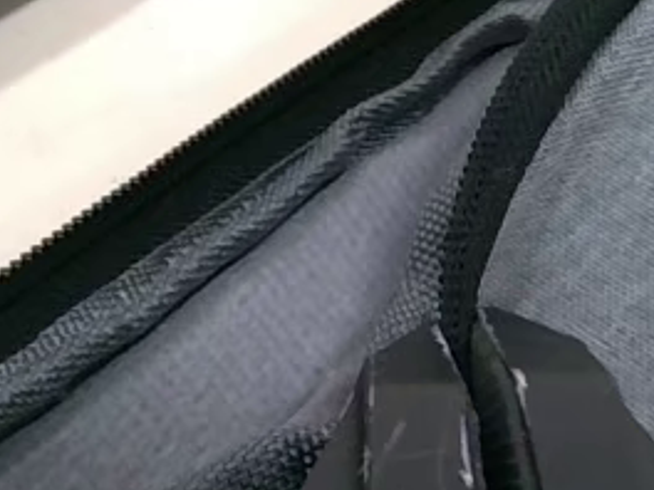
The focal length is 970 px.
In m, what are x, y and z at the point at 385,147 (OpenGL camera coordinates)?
(0.008, 0.014, -0.137)

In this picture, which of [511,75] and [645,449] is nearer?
[645,449]

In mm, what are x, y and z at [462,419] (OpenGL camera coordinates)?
(10, -13, -72)

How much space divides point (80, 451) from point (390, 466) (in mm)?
49

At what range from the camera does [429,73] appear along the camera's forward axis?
0.15 meters

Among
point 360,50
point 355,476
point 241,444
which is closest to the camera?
point 355,476

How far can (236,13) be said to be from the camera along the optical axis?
0.16 metres

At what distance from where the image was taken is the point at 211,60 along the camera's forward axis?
15.0cm

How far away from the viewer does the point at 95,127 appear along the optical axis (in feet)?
0.45

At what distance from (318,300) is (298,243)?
10 mm

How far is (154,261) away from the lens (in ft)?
0.41

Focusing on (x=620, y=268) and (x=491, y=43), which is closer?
(x=620, y=268)

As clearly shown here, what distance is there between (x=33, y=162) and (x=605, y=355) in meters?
0.08

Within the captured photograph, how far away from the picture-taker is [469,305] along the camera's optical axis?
92 mm

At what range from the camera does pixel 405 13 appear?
0.16 metres

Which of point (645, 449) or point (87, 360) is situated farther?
point (87, 360)

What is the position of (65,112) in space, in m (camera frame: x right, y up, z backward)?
(-0.036, 0.018, -0.138)

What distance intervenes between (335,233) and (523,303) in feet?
0.10

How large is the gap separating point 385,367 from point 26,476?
1.83 inches

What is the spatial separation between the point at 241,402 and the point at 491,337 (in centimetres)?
3.5

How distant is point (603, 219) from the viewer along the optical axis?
106 millimetres

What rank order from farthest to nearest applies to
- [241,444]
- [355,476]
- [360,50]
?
[360,50] > [241,444] > [355,476]

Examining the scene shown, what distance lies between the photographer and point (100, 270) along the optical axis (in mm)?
123
